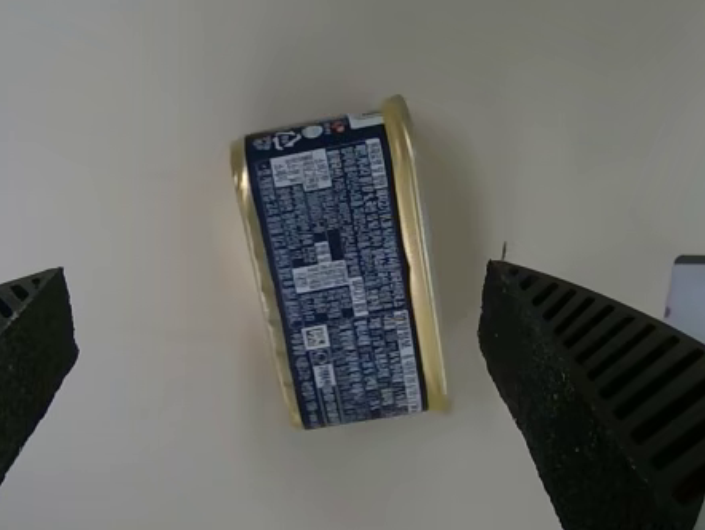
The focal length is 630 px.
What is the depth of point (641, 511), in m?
0.070
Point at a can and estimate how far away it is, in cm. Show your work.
Location: (326, 189)
Edges: (317, 122), (366, 418)
Size in the image = √((366 - 317)² + (418 - 122)²) = 300 px
Real size ≈ 8.8 cm
Distance = focal length · real size / size in the image = 630 · 8.8 / 300 = 18.5 cm
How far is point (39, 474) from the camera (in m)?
0.242
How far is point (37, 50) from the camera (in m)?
0.200
